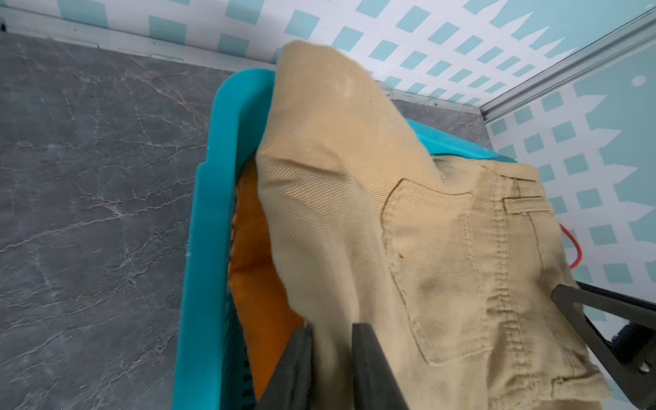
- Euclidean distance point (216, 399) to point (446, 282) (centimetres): 16
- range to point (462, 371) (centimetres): 19
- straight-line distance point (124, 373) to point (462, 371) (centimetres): 22
